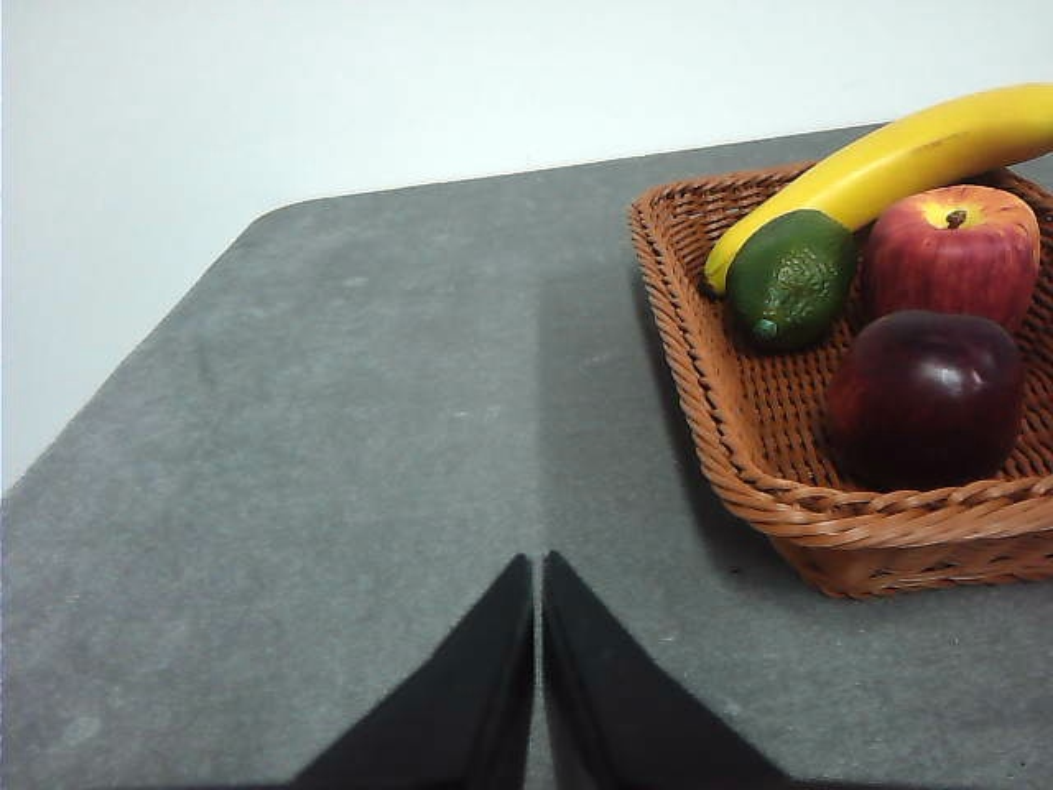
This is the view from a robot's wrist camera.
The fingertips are 11.7 centimeters off the work surface.
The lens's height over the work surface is 20.8 centimeters.
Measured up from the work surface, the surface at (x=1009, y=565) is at 1.7 centimeters.
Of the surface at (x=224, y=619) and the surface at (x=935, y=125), the surface at (x=224, y=619) is lower.
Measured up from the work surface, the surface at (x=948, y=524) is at 5.8 centimeters.
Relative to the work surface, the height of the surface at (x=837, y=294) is 4.3 centimeters.
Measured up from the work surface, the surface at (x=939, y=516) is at 5.9 centimeters.
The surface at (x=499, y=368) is 0.0 centimeters above the work surface.
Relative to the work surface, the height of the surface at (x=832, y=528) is 5.7 centimeters.
